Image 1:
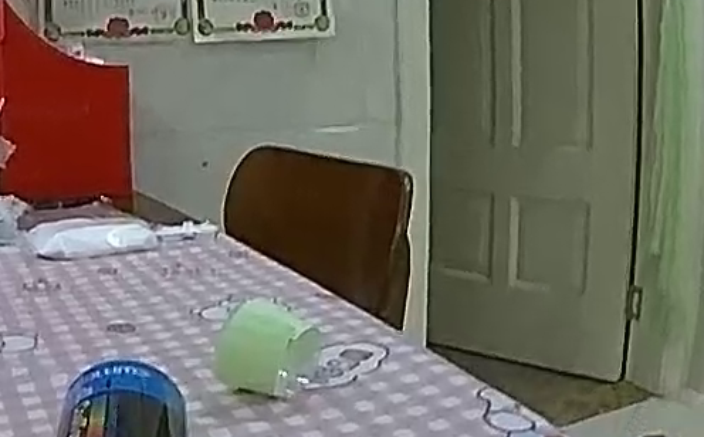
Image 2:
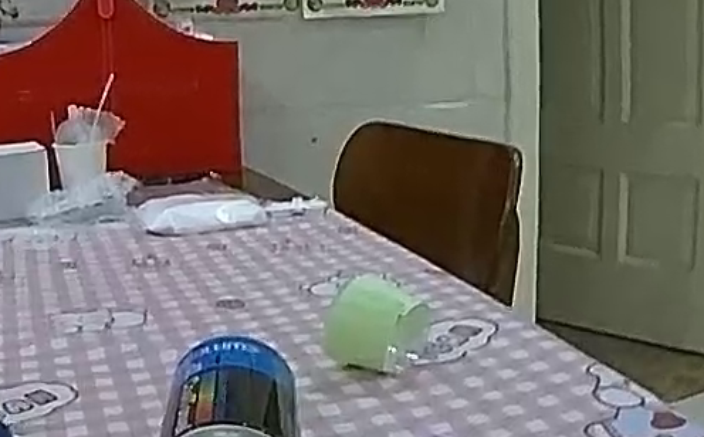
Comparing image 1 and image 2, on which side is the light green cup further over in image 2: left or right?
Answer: Right
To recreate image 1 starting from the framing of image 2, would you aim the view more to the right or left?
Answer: Right
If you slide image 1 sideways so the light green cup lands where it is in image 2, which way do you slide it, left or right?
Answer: Right
